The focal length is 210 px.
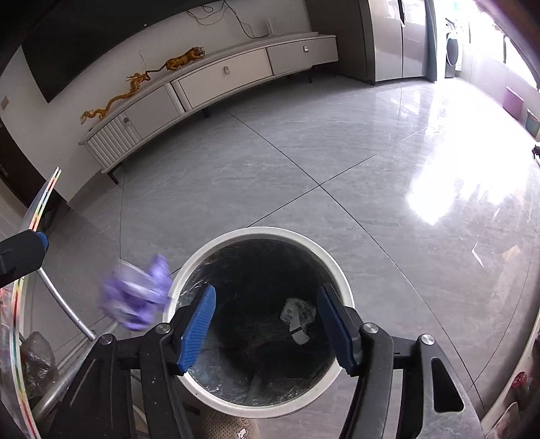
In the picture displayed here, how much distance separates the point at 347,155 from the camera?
75.8cm

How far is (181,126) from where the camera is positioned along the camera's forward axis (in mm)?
1256

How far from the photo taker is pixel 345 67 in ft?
4.004

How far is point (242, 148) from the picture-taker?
35.84 inches

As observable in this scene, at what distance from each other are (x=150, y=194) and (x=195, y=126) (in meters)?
0.579

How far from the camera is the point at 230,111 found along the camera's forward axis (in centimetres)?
119.8

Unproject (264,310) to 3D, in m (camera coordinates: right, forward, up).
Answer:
(-0.012, 0.396, -0.185)

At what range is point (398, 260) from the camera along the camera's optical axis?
1.607ft

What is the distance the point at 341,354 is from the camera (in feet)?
0.215

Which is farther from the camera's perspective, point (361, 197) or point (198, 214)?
point (198, 214)

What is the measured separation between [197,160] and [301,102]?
694 mm

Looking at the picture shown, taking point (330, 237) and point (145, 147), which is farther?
point (145, 147)

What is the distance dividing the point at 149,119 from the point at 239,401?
130.7 centimetres

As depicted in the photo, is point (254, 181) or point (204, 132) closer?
point (254, 181)

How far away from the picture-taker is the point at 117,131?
34.59 inches

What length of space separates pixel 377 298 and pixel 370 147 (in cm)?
61.0

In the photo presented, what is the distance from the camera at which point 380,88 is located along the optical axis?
112.7 cm

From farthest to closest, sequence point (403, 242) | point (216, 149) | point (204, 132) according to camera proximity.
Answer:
point (204, 132) → point (216, 149) → point (403, 242)

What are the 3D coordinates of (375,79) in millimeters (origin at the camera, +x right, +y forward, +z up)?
(756, 1111, 1026)

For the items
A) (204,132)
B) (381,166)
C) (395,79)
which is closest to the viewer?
(381,166)

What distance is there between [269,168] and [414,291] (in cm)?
65.2

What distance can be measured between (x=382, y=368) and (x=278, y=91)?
5.024 feet

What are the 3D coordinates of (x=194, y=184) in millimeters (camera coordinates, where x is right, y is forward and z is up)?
(-317, 832, 150)
